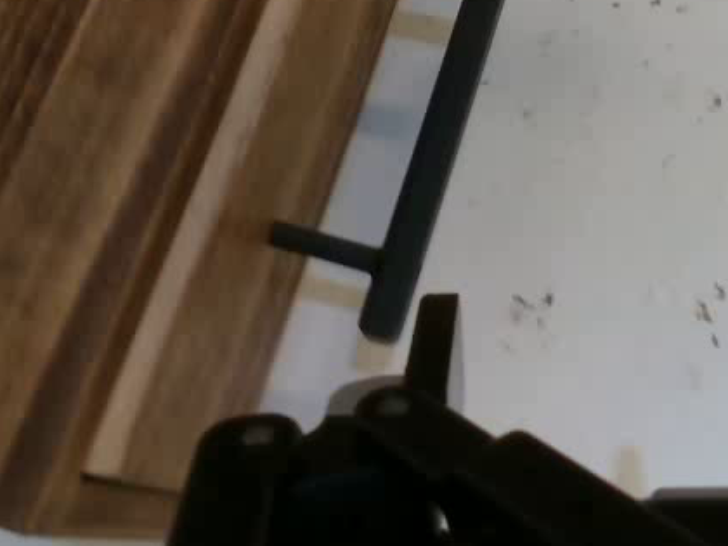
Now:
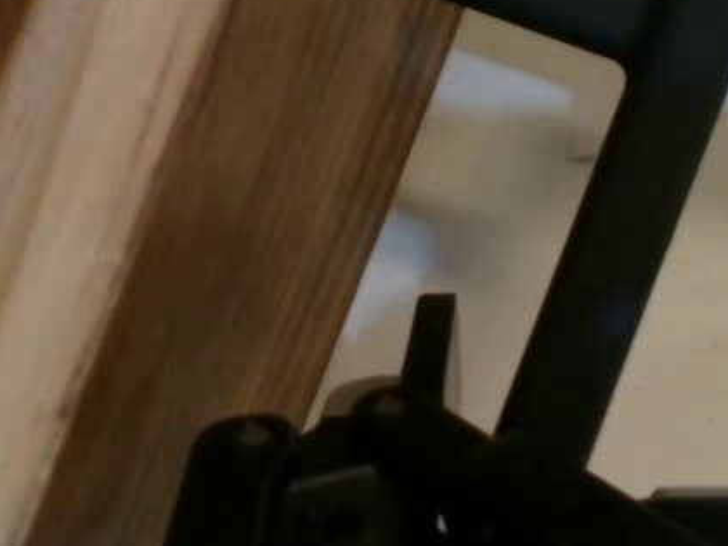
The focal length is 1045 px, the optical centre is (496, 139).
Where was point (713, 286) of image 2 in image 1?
[551, 130]
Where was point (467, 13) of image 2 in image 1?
[421, 25]
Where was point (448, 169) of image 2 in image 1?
[417, 95]
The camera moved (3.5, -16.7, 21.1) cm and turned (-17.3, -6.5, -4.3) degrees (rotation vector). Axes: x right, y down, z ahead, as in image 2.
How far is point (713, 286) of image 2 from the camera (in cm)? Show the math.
Same point in image 1: (551, 130)
Lens distortion: small
With the camera's turn undone = (551, 130) rotated by (17.3, 6.5, 4.3) degrees = (691, -189)
Shift in y = -189 - 286 = -475 px
Pixels from centre = -189 - 139 = -328 px
Depth = (focal length * move down - pixels from centre * move ahead) / shift = (1045 * (-16.7) - (-328) * 21.1) / (-475) = (-17451.5 - (-6920.8)) / (-475) = -10530.7 / (-475) = 22.2 cm
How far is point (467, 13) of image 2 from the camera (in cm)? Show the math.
Same point in image 1: (421, 25)
Lens distortion: small
With the camera's turn undone = (421, 25) rotated by (17.3, 6.5, 4.3) degrees = (561, -317)
Shift in y = -317 - 13 = -330 px
Pixels from centre = -317 - 139 = -456 px
Depth = (focal length * move down - pixels from centre * move ahead) / shift = (1045 * (-16.7) - (-456) * 21.1) / (-330) = (-17451.5 - (-9621.6)) / (-330) = -7829.9 / (-330) = 23.7 cm
